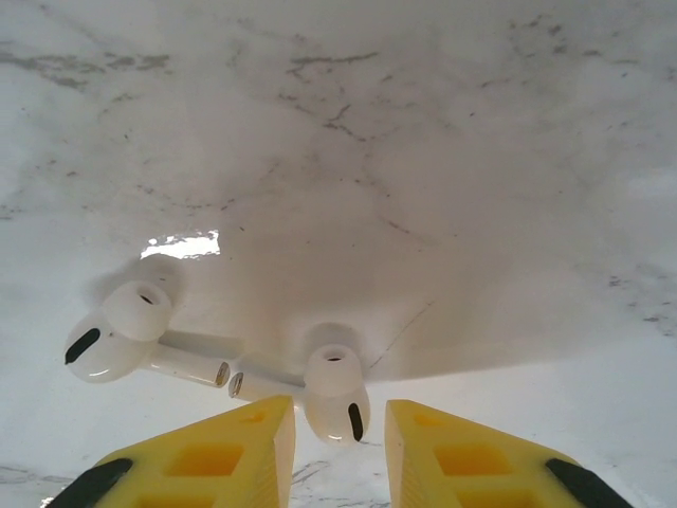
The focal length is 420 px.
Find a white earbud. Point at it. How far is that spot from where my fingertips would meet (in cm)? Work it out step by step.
Where the fingertips would meet: at (340, 415), depth ~ 9.3 cm
White earbud: at (334, 394), depth ~ 8.8 cm
Forward = object depth - fingertip depth = 8.8 - 9.3 = -0.5 cm
Right of the fingertips ~ -0.1 cm
Down from the fingertips ~ -0.6 cm
Distance = sqrt(forward**2 + right**2 + down**2) = sqrt((-0.5)**2 + (-0.1)**2 + (-0.6)**2) = 0.8 cm
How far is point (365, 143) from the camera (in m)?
0.072
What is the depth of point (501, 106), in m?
0.068
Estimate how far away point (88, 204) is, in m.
0.078
